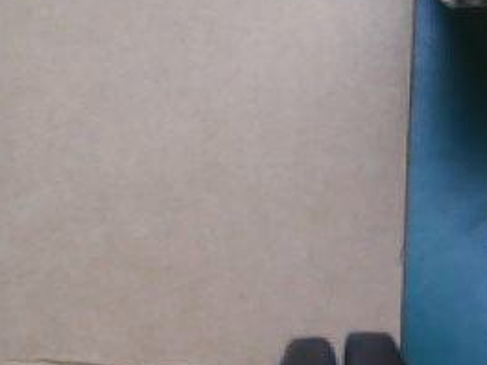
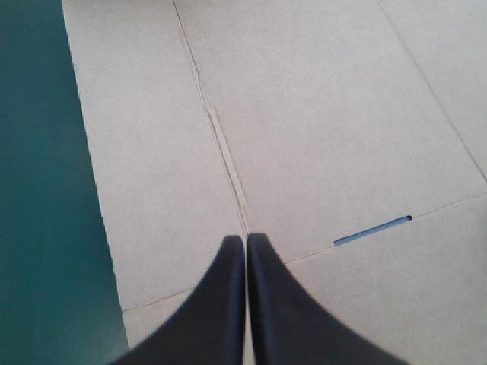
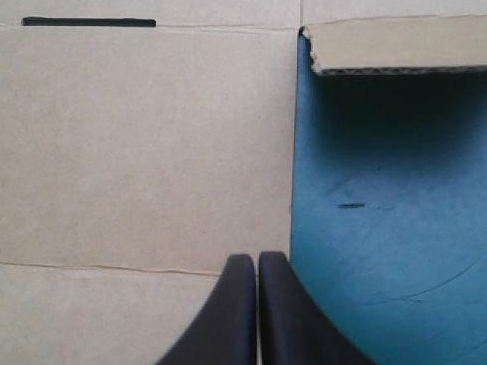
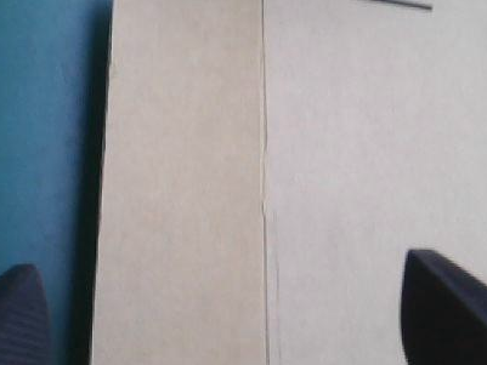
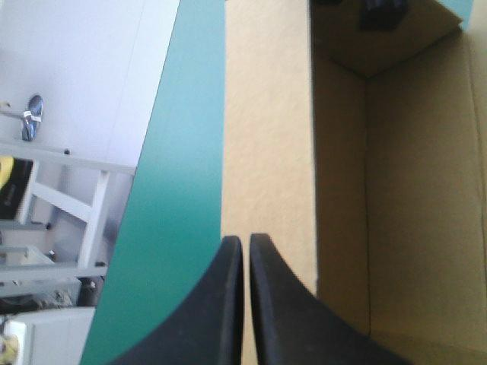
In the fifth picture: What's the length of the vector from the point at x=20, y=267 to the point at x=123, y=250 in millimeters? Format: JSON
{"value_mm": 1538}
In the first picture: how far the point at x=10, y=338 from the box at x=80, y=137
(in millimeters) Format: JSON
{"value_mm": 44}
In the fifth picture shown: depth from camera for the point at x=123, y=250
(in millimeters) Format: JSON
{"value_mm": 592}
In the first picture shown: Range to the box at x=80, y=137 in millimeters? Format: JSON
{"value_mm": 201}
